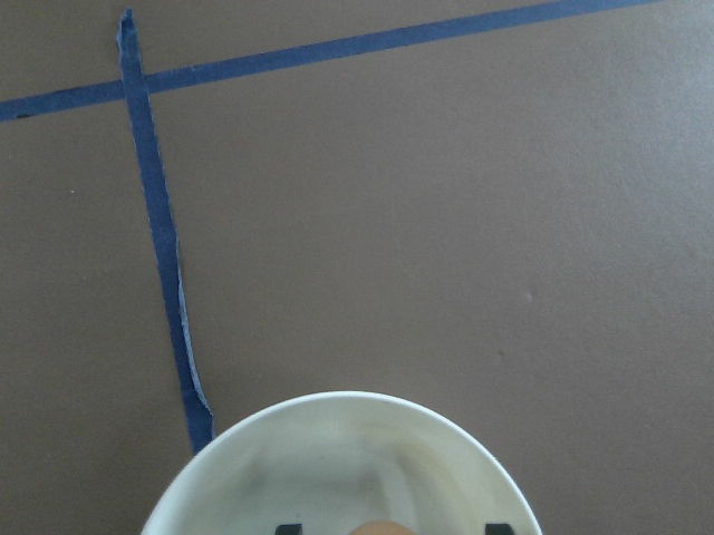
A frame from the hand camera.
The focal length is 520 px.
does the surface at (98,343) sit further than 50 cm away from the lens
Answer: No.
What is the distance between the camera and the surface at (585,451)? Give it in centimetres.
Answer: 20.7 cm.
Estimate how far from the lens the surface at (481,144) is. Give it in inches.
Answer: 9.5 in.
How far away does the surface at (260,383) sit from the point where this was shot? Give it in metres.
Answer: 0.204 m.
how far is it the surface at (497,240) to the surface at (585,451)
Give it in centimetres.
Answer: 9.3 cm.
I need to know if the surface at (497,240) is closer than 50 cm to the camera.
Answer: Yes.
